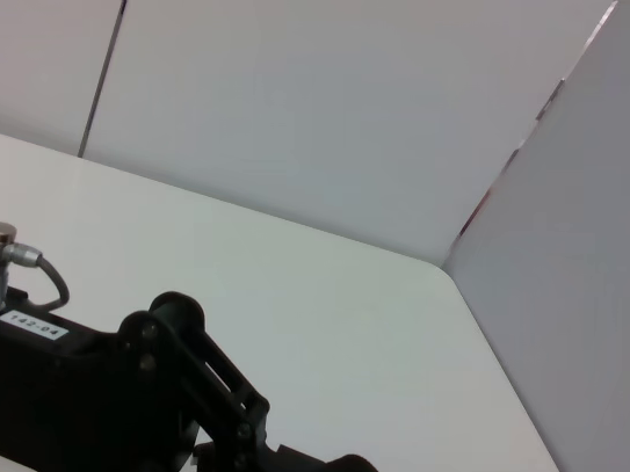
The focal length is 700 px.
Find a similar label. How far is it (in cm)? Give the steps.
Location: (37, 327)
Edges: (4, 314), (63, 336)
Apparent size = sqrt((63 - 4)^2 + (336 - 314)^2) = 63 px
Actual size ≈ 2.3 cm
Distance = focal length * actual size / apparent size = 700 * 2.3 / 63 = 25.6 cm
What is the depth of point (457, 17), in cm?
62.1
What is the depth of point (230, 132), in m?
0.658
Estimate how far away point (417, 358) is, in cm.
61.7
